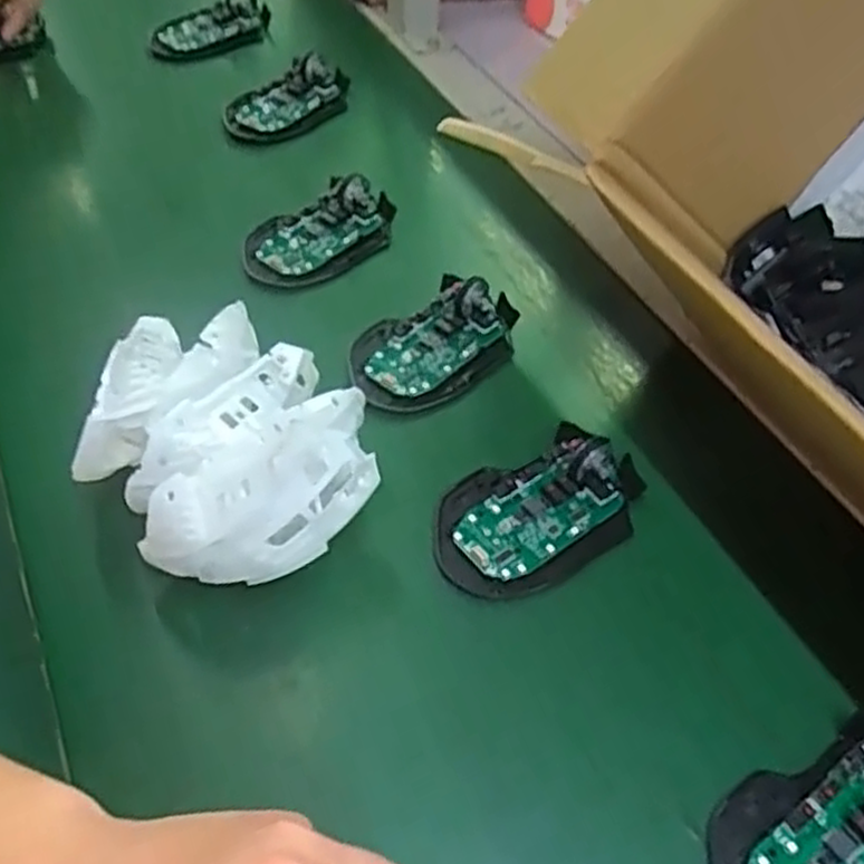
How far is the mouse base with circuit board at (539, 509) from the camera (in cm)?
43.2
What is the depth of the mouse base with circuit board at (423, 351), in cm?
51.4
